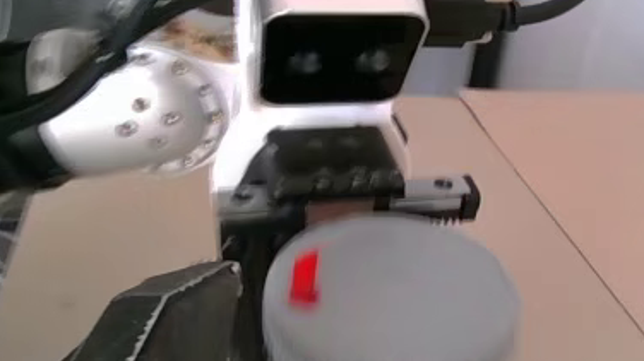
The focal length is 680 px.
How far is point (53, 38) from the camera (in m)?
0.26
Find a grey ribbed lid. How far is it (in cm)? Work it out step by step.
Location: (410, 322)
Edges: (266, 285), (514, 330)
Size in pixels = sqrt((514 - 266)**2 + (330 - 285)**2) = 252 px
Real size ~ 4.5 cm
Depth = focal length * real size / size in pixels = 680 * 4.5 / 252 = 12.1 cm
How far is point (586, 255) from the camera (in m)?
0.52
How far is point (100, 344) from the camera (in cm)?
6.9
